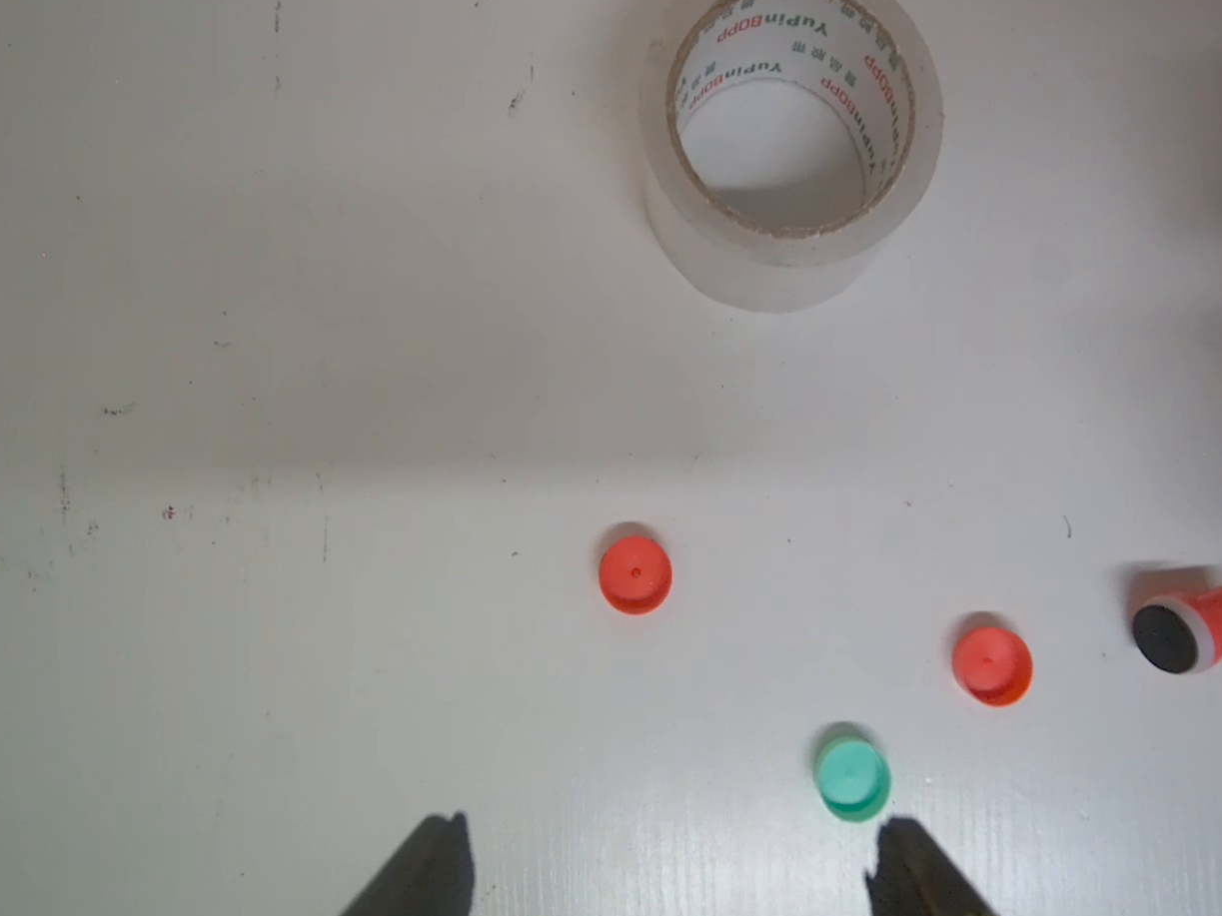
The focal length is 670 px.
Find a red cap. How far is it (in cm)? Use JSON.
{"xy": [631, 572], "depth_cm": 24.4}
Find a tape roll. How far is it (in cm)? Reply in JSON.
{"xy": [791, 19], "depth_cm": 23.0}
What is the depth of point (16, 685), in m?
0.240
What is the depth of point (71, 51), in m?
0.257
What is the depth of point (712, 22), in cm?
21.7
